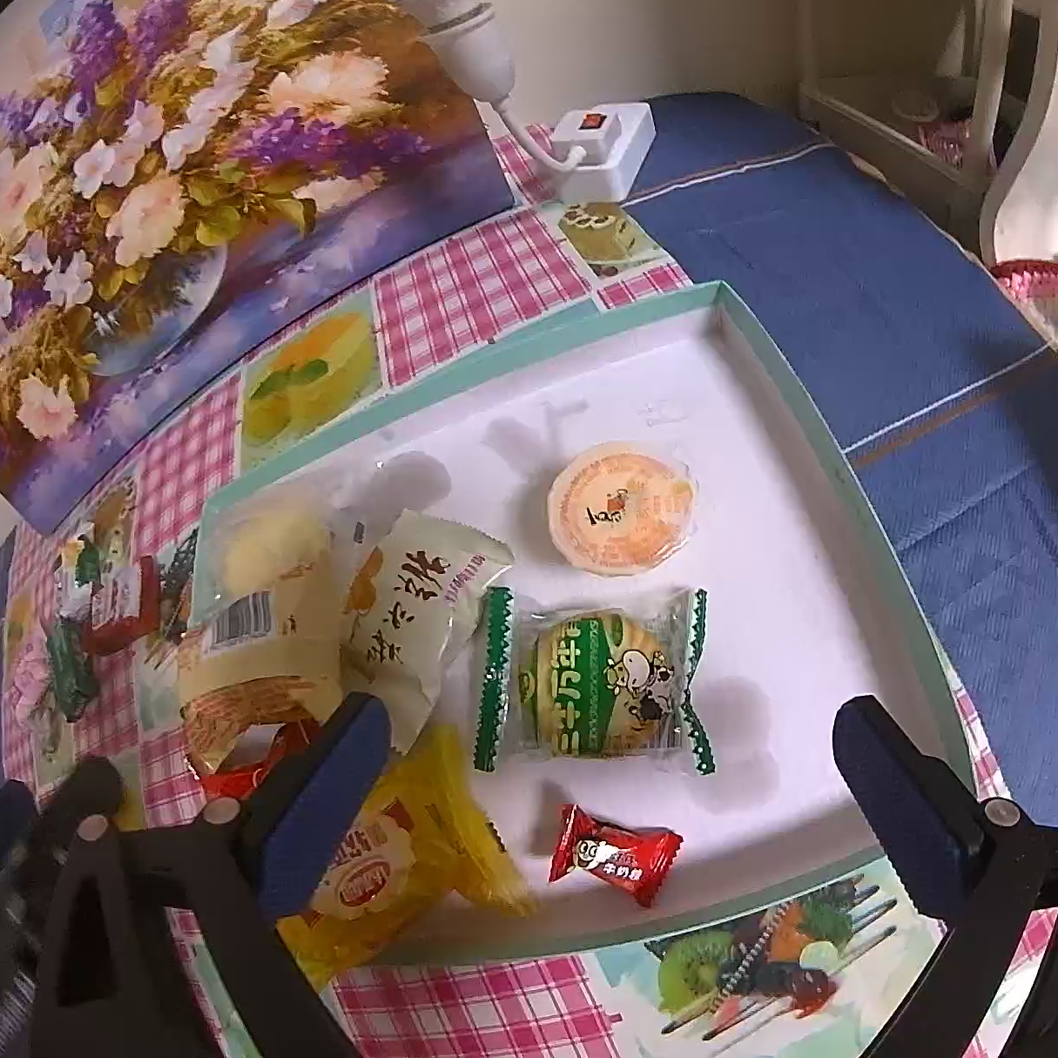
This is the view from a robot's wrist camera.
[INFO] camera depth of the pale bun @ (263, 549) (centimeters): 20
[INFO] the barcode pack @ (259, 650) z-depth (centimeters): 15
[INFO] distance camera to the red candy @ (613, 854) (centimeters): 16
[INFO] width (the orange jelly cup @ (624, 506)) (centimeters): 5
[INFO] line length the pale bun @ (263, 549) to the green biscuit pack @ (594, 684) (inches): 6
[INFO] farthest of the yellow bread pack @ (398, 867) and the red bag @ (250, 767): red bag
